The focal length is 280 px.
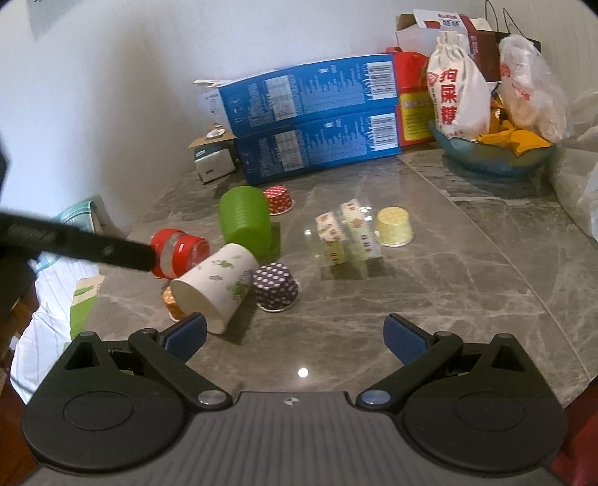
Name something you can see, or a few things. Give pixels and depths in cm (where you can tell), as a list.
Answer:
- bowl (493, 153): 30.8 cm
- clear patterned cup (348, 236)

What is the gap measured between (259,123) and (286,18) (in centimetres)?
28.2

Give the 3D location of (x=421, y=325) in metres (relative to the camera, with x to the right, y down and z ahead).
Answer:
(0.108, 0.065, 0.224)

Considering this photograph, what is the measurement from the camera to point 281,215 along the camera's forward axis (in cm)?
41.4

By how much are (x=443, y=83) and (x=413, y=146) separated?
19.8 centimetres

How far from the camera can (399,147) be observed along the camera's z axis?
1.621 feet

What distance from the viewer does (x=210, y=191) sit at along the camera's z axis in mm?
558

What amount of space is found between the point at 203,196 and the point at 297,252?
0.316 meters

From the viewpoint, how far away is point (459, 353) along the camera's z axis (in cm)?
7.5

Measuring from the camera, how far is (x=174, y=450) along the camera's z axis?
3.9 cm

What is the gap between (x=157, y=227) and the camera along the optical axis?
0.504 metres

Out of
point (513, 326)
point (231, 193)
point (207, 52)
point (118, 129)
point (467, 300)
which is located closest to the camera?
point (513, 326)

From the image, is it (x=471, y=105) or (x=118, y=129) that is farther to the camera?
(x=118, y=129)

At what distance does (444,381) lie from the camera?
0.188 feet

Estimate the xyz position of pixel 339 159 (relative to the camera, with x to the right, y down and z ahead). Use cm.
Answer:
(7.5, -17.4, 50.0)

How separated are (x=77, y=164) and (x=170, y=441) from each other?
920mm

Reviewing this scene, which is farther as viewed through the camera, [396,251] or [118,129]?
[118,129]

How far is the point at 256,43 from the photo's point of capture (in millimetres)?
476
